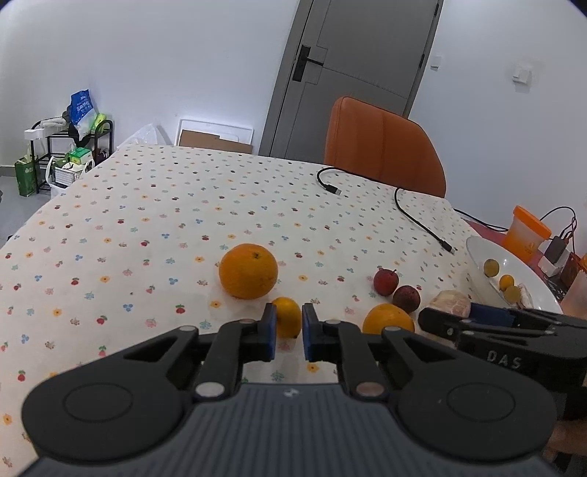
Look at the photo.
<question>Let me know the depth of the shelf rack near <72, 135>.</question>
<answer>~119.5 cm</answer>
<question>Distance of the shelf rack near <72, 135> relative to the orange chair near <382, 147>?</question>
<answer>~174.4 cm</answer>
<question>The orange-lidded container near <525, 235> — depth?</question>
<answer>~39.1 cm</answer>
<question>Which is farther out, the orange chair near <382, 147> or the small yellow-orange fruit near <287, 316>?</question>
<answer>the orange chair</answer>
